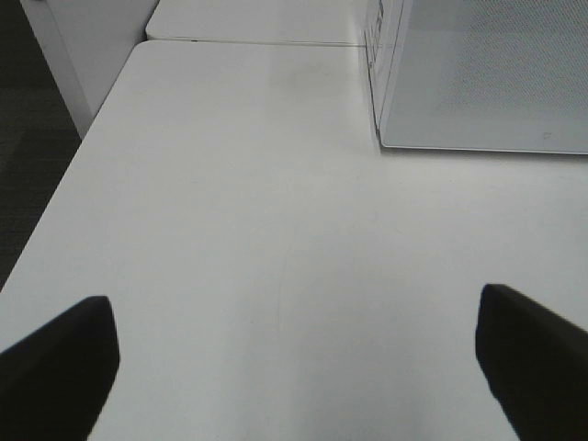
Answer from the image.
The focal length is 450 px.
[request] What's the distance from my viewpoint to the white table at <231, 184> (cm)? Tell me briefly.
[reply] I'd say 49.5 centimetres.
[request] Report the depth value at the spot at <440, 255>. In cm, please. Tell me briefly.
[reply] 43.1 centimetres from the camera.
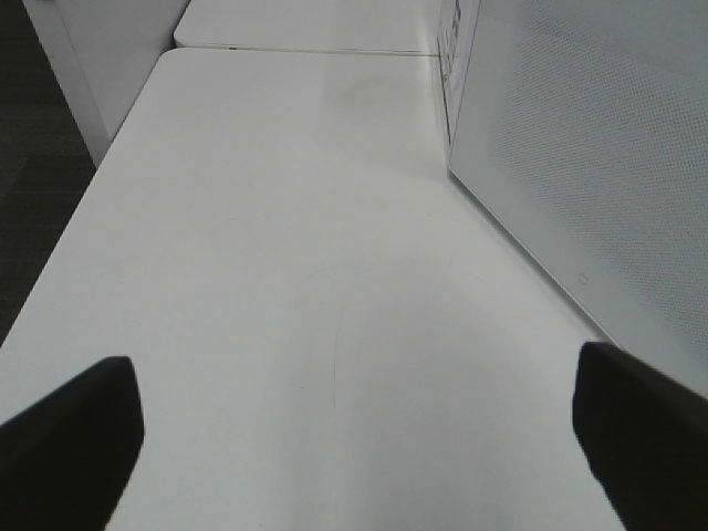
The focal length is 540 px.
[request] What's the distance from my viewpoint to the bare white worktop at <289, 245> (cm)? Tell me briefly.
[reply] I'd say 47.6 centimetres.
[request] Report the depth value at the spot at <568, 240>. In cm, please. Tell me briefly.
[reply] 41.2 centimetres from the camera.
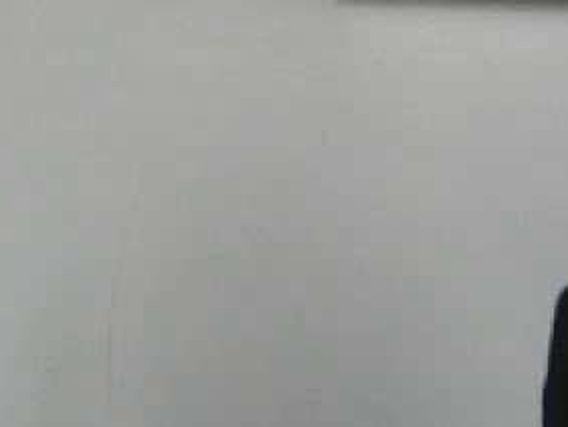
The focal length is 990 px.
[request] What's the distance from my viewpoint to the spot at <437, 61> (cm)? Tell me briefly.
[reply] I'd say 50.7 centimetres.
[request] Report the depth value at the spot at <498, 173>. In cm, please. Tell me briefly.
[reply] 46.8 centimetres from the camera.
